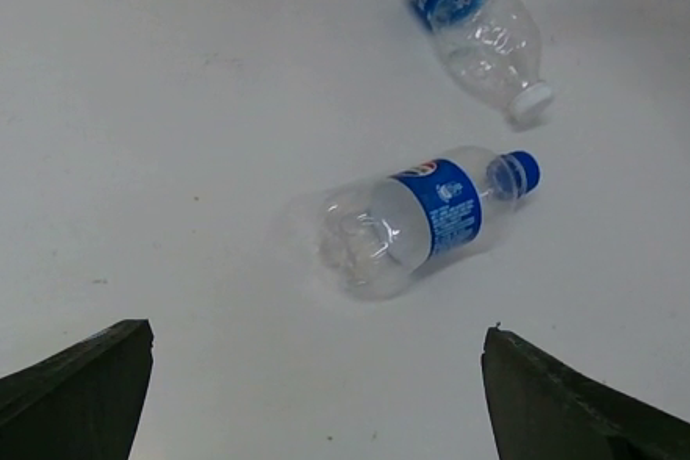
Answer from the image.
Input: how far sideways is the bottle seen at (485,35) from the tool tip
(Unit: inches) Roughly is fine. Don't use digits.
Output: five inches right
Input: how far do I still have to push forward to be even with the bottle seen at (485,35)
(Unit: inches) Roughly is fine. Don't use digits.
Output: fourteen inches
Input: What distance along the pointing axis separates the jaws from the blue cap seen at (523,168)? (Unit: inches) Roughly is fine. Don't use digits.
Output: nine inches
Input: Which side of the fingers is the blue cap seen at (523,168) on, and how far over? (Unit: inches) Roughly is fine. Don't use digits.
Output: five inches right
